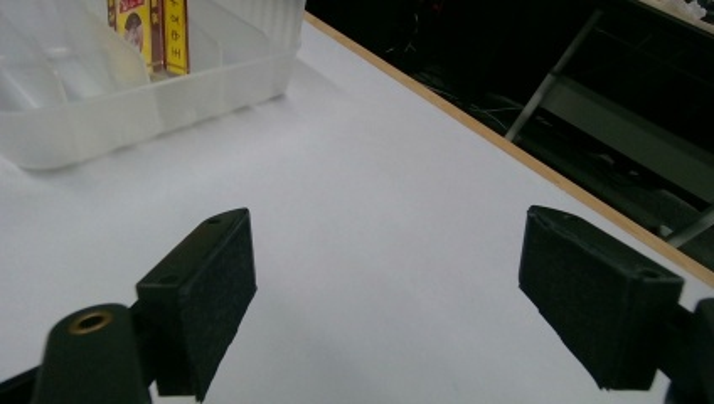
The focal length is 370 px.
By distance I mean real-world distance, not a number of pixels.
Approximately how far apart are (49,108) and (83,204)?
57mm

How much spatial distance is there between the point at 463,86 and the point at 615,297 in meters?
1.926

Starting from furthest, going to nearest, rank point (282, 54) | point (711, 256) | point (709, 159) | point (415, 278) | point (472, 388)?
point (711, 256) → point (709, 159) → point (282, 54) → point (415, 278) → point (472, 388)

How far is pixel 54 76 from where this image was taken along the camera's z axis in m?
0.283

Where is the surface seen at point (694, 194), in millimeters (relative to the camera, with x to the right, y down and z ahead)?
(1376, -29, 1478)

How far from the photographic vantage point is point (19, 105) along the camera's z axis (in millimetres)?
255

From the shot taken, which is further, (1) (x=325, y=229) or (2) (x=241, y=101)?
(2) (x=241, y=101)

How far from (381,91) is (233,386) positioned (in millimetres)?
325

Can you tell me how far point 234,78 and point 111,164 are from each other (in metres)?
0.105

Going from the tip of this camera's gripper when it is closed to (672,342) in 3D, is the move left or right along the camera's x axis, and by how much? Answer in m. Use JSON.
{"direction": "right", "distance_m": 0.046}

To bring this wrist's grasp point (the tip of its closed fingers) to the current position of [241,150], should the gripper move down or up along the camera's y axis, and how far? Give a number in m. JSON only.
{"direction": "up", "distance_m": 0.046}

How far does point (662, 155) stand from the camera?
1.470m

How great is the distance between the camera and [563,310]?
82 mm

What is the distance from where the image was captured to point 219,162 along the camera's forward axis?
27.2 cm

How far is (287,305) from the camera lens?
0.697ft

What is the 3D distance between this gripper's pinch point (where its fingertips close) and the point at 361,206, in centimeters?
17.0

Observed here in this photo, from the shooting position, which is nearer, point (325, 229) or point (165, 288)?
point (165, 288)

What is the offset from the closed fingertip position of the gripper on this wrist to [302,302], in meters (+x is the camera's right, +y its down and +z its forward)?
(-0.041, 0.053, 0.104)

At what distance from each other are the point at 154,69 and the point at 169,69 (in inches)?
0.41

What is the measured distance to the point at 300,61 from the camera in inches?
15.84

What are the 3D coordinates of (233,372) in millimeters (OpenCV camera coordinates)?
(-61, 86, 182)

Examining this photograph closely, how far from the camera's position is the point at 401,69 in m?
1.878

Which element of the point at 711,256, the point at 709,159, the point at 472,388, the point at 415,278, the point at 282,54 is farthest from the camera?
the point at 711,256

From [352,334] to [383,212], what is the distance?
10.2 cm

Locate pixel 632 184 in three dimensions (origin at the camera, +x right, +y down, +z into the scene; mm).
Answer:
(1401, -88, 1844)

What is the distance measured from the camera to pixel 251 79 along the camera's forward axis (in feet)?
0.965

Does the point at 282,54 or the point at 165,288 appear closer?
the point at 165,288
